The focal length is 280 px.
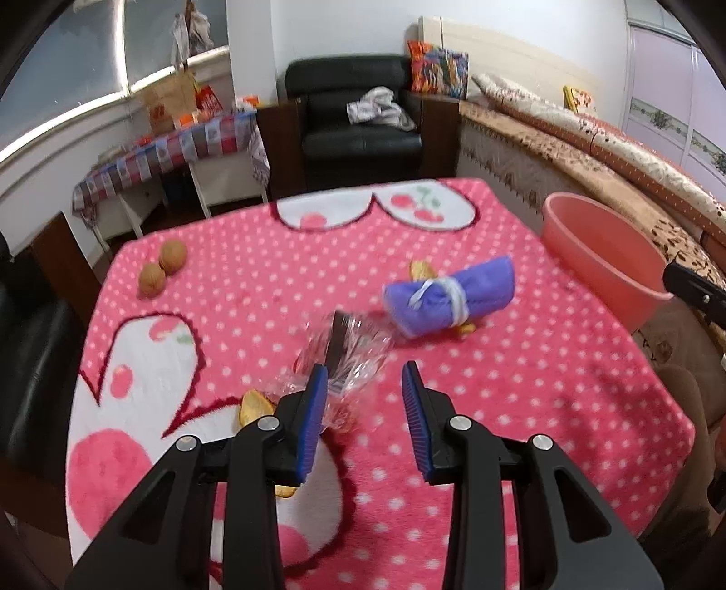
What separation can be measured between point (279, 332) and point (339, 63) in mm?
1729

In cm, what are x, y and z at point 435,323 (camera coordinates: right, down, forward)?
(4.7, 1.6, 17.9)

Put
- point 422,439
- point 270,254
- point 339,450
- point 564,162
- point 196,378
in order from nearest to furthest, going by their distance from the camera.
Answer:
point 422,439 < point 339,450 < point 196,378 < point 270,254 < point 564,162

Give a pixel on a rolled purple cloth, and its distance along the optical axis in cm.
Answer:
(448, 295), 18.1 cm

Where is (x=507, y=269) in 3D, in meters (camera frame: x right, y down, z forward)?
(0.105, -0.022, 0.185)

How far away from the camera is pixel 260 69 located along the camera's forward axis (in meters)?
1.193

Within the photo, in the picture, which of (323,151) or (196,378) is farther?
(323,151)

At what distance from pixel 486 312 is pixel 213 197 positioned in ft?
4.924

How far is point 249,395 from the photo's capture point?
0.150m

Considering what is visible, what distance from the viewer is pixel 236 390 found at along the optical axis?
168 millimetres

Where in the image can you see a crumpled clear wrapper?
[349,351]

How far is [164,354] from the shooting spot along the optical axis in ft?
0.601

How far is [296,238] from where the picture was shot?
28.3 centimetres

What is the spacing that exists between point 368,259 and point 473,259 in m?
0.103

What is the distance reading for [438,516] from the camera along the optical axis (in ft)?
0.364

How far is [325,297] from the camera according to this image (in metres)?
0.226

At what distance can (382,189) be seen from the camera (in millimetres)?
337

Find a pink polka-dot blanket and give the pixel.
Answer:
(522, 386)

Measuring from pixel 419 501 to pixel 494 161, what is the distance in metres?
1.139

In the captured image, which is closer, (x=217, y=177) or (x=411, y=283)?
(x=411, y=283)
